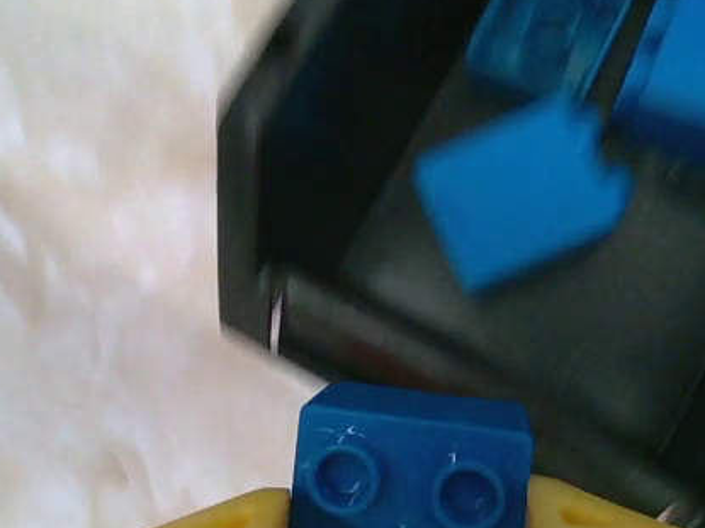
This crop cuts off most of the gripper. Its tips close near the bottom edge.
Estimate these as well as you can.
[INFO] the blue brick at column 520, row 192 left-right offset from the fingertips: 28 mm right
[INFO] end effector to the blue brick at column 520, row 192 axial: 75 mm
